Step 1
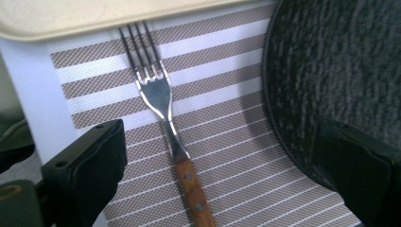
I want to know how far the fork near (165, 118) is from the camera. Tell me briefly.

6.3 in or so.

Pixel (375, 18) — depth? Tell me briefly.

I'd estimate 7.1 in.

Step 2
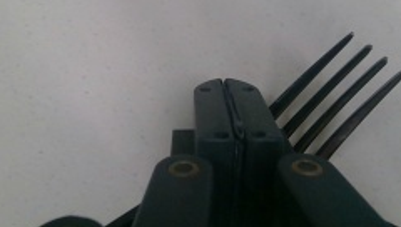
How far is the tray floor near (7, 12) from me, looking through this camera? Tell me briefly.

Looks like 4.3 in.

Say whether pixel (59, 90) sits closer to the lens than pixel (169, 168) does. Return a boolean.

false

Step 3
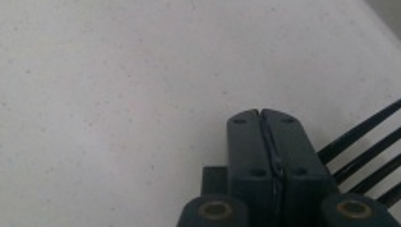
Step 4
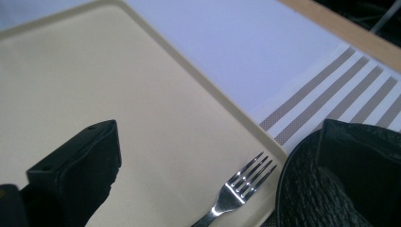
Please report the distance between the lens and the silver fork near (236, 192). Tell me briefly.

Somewhere near 7.6 in.

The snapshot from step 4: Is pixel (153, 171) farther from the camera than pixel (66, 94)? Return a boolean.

false

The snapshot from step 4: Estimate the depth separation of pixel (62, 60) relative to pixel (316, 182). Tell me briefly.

Pixel (62, 60) is farther by 2.9 in.

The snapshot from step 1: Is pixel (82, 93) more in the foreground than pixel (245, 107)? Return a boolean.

true

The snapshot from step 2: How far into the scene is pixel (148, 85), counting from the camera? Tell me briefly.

That's 4.4 in.

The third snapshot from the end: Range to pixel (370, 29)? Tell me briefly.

I'd estimate 4.5 in.

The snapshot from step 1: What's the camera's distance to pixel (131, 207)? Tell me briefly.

Somewhere near 6.3 in.

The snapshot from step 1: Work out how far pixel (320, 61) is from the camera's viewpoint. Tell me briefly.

Roughly 7.0 in from the viewpoint.

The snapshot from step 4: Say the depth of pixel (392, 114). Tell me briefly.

About 9.9 in from the camera.

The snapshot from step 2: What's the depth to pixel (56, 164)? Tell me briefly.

It's 4.3 in away.

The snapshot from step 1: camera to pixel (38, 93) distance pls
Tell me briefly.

Somewhere near 5.6 in.

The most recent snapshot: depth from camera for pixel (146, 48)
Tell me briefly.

Pixel (146, 48) sits about 11.1 in away.

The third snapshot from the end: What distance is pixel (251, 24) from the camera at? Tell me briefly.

The camera is 4.4 in from pixel (251, 24).

